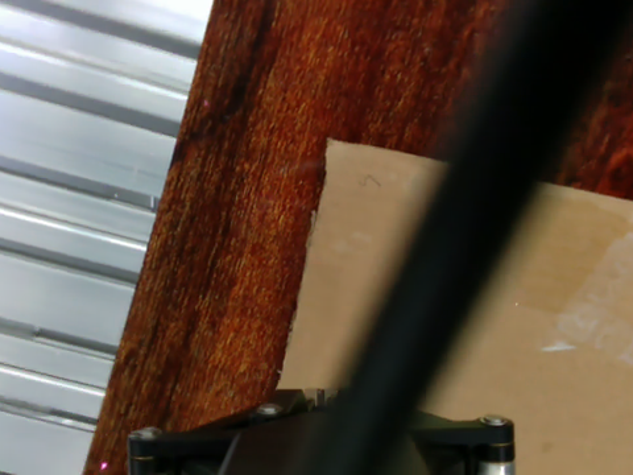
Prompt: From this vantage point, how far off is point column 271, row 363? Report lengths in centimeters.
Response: 27.9 cm

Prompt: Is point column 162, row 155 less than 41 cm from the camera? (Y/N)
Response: Y

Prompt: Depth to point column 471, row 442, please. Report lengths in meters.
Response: 0.129 m

